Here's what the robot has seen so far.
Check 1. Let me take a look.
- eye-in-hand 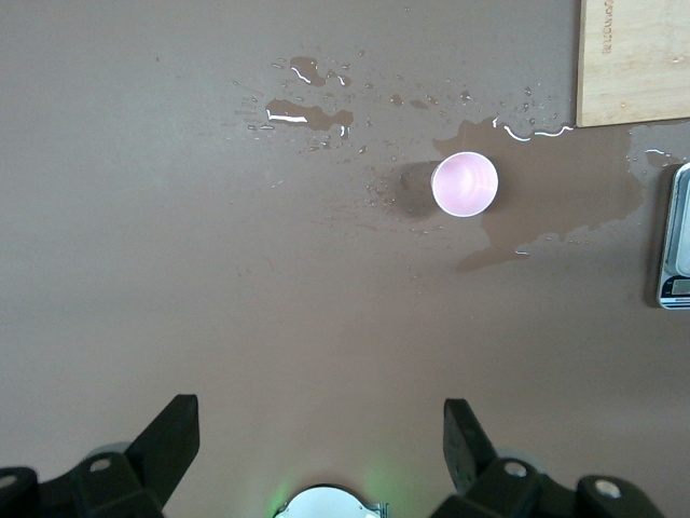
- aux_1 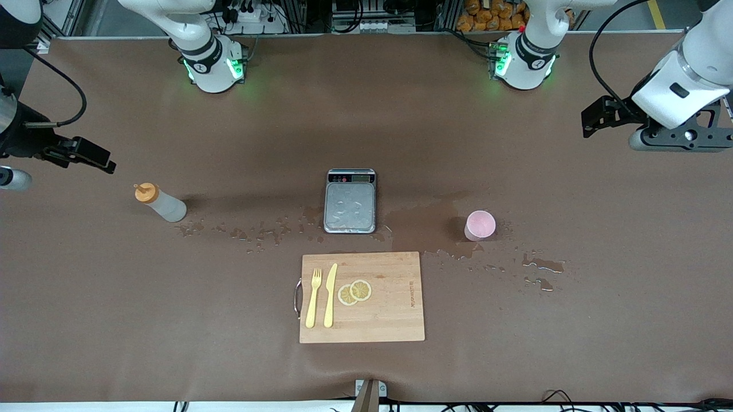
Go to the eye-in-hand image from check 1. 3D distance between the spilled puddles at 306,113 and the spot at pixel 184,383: 0.458 m
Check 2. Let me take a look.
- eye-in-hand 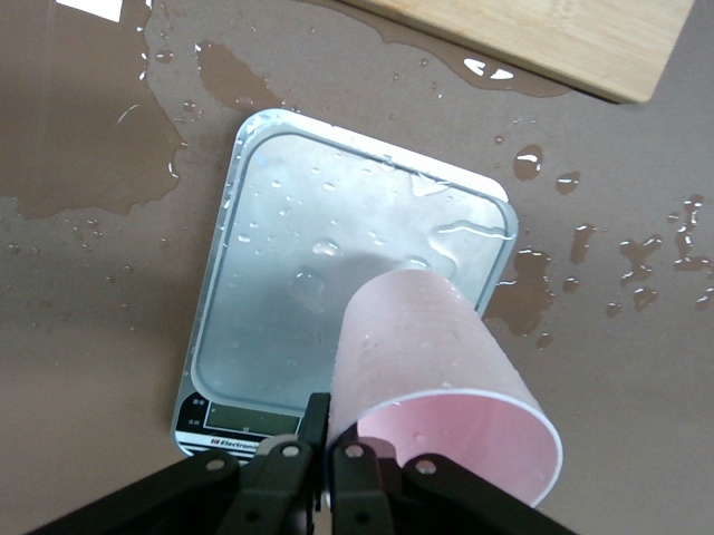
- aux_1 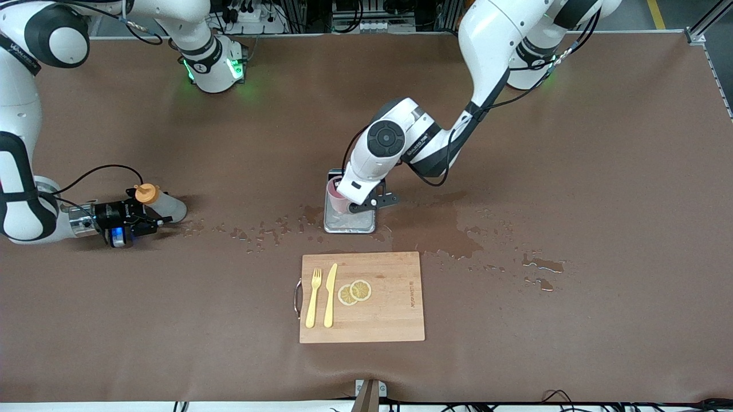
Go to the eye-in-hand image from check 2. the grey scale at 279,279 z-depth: 0.207 m
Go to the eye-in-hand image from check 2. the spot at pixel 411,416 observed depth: 0.179 m
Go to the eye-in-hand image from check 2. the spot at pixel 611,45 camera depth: 0.222 m
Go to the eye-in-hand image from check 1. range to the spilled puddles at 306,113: 0.558 m
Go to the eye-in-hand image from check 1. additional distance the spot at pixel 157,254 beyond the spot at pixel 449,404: 0.471 m
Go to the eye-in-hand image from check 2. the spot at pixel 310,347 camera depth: 0.223 m
